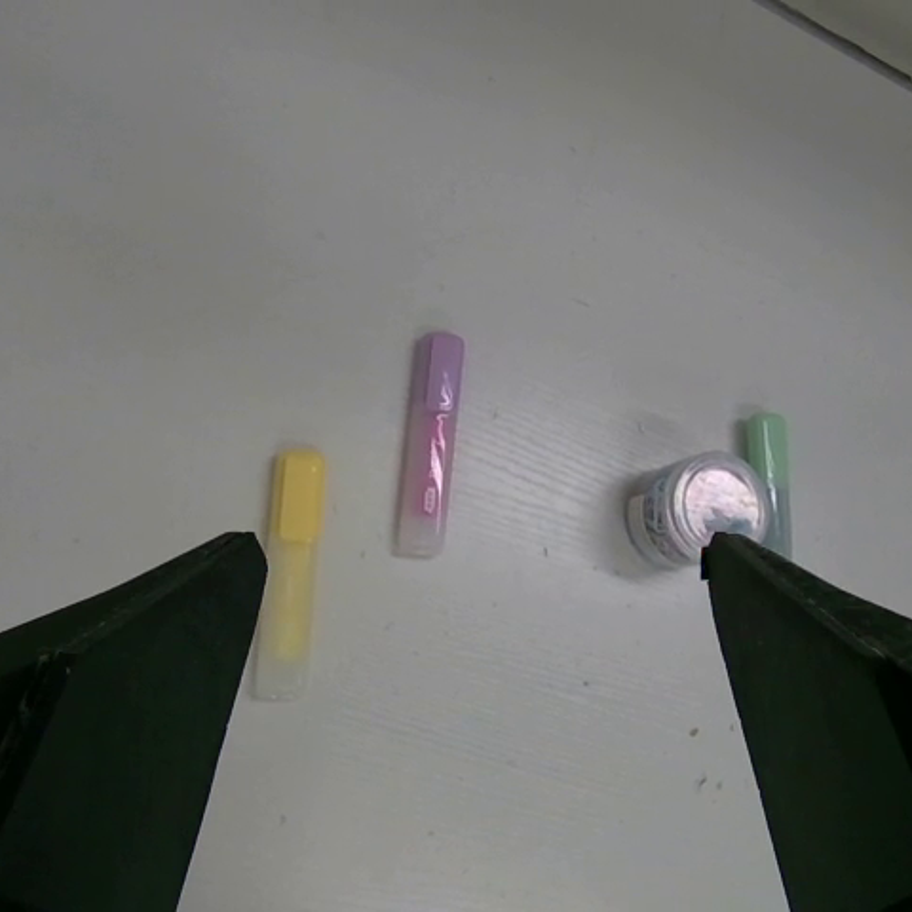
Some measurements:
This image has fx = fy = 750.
Input: For the purple highlighter at (441, 350), the stationary target, which direction must the yellow highlighter at (299, 498) be moved horizontally in the image?
(1) left (2) right
Output: (2)
Input: To get the yellow highlighter at (299, 498) to the purple highlighter at (441, 350), which way does it have to go in the frame: down or up?
(1) up (2) down
Output: (1)
